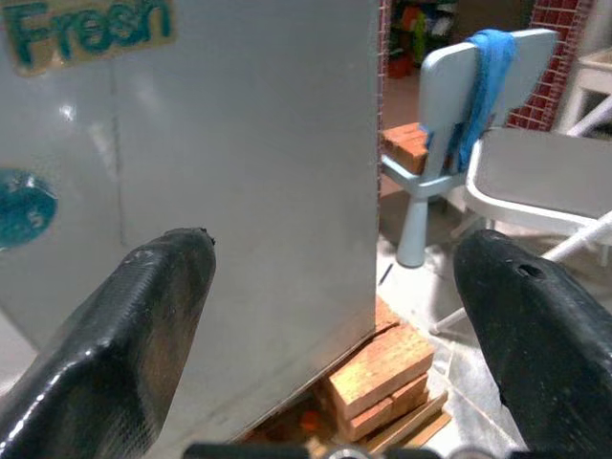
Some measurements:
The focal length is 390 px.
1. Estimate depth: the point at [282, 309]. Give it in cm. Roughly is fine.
approx. 56cm
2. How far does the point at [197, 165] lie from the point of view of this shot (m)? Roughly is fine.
approx. 0.38m
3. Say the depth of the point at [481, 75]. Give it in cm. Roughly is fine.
approx. 87cm
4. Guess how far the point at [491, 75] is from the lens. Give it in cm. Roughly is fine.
approx. 86cm
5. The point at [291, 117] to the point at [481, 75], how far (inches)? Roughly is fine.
approx. 25in
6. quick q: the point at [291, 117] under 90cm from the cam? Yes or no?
yes
